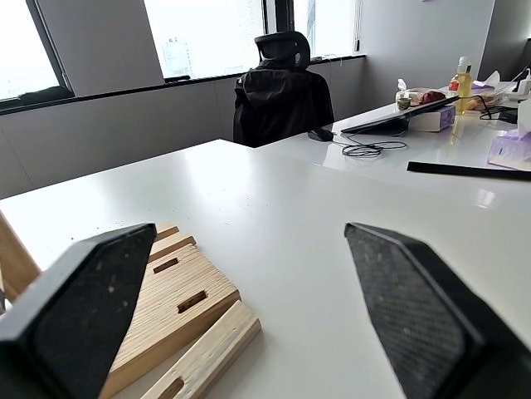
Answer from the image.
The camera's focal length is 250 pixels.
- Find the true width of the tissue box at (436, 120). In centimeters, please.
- 6.3 cm
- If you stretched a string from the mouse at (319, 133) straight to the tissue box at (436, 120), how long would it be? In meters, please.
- 0.354 m
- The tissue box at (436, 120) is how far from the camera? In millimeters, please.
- 792 mm
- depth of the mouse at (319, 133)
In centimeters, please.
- 88.1 cm
